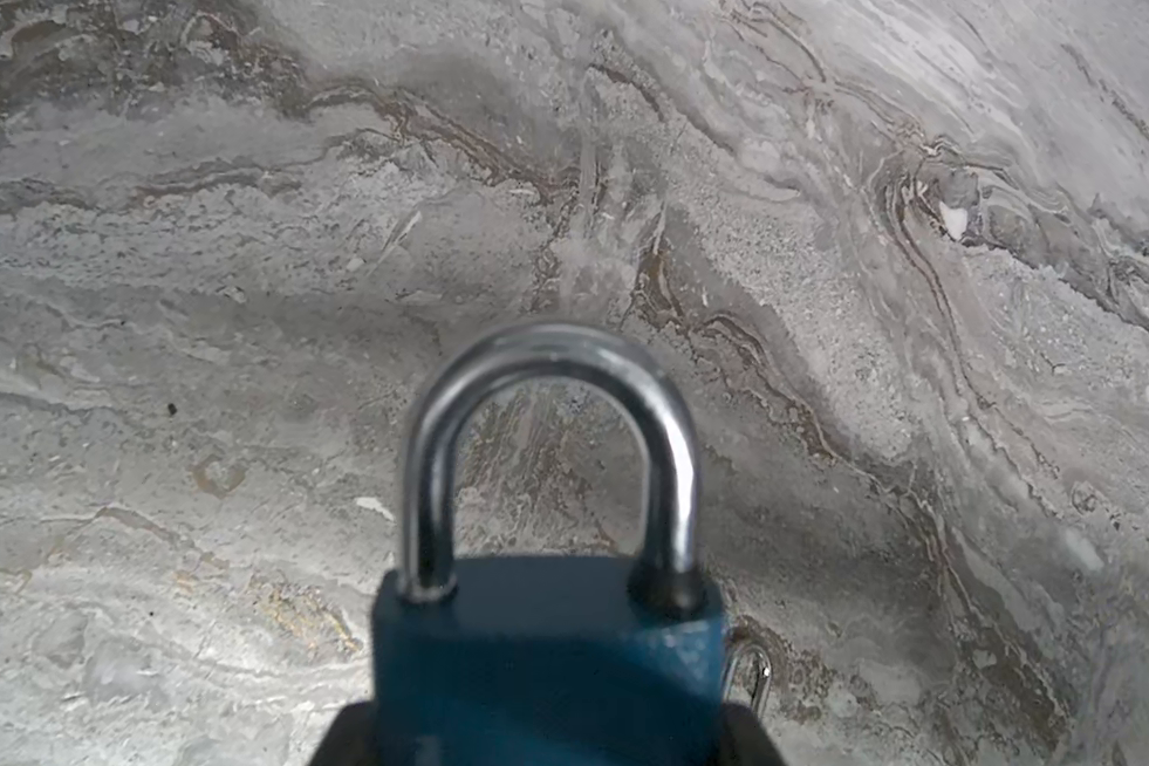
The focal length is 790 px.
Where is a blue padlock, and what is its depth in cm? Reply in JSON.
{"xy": [551, 665], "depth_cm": 7.9}
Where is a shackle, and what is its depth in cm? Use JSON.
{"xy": [519, 354], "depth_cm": 8.0}
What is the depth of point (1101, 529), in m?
0.43
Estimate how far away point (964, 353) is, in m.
0.40
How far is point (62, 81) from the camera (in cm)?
24.5
